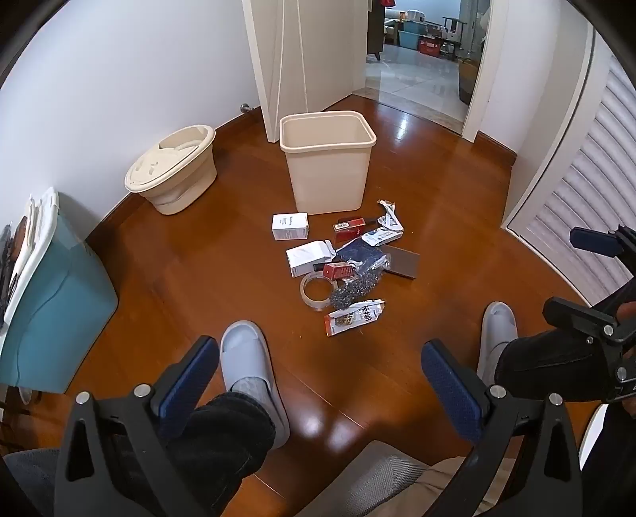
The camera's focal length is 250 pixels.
From where the picture was taken, the surface at (176, 221) is about 78.4 cm away.
As the crow flies, the surface at (326, 275) to the wooden floor at (190, 271) is 41.3 cm.
The distance between the lens and the torn snack wrapper at (353, 317) is 56.5 cm.
From the surface at (150, 150) to the torn snack wrapper at (353, 317) it is 96.0 cm.
Depth-wise, the surface at (394, 80) exceeds the tape roll at (315, 291) by 93.9 cm.
The scene depth at the metal scourer at (355, 286) is 56.9 cm.
Seen from the camera, the wooden floor at (190, 271) lies at a depth of 67.2 cm.
The beige bin at (326, 175) has a depth from the camera of 61.2 cm.
